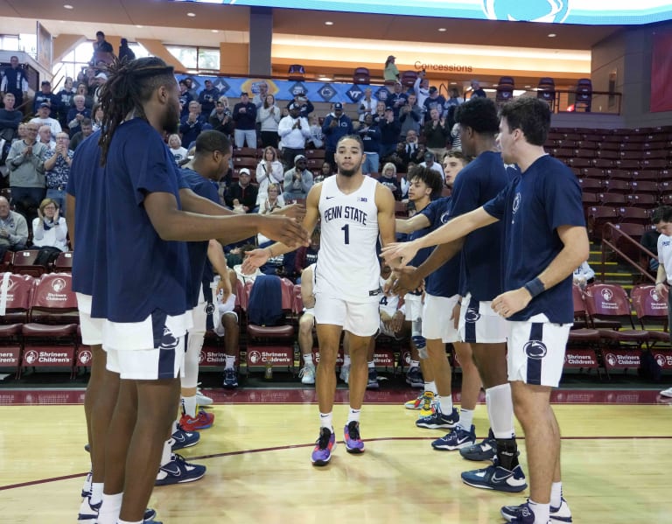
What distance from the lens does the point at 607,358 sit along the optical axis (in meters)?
7.51

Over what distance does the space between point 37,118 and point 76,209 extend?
1025cm

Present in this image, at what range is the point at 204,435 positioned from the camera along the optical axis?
4.93m

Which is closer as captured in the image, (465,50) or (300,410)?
(300,410)

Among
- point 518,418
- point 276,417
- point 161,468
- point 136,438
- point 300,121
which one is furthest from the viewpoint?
point 300,121

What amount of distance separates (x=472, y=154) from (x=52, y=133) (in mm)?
9700

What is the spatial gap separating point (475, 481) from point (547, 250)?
1.65 metres

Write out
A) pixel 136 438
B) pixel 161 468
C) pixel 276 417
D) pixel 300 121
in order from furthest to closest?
1. pixel 300 121
2. pixel 276 417
3. pixel 161 468
4. pixel 136 438

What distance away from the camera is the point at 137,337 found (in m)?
2.50

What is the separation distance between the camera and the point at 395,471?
13.5 ft

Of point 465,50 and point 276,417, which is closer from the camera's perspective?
point 276,417

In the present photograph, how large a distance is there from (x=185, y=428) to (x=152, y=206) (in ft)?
9.86

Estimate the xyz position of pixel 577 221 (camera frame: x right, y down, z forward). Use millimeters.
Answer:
(1084, -181, 2879)

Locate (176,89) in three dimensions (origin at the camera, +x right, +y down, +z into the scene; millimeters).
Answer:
(-680, -734, 2725)

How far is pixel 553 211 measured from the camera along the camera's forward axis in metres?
2.91

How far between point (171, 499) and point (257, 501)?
1.60 feet

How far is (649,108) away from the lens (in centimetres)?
2050

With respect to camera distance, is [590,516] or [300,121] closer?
[590,516]

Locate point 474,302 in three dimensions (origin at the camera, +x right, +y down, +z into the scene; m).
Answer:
(0.88, 0.26, 4.06)

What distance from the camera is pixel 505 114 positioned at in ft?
10.5

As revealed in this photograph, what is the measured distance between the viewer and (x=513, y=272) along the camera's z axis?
3.08m

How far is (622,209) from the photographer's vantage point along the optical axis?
13.5 metres

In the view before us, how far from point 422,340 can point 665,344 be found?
4.45m
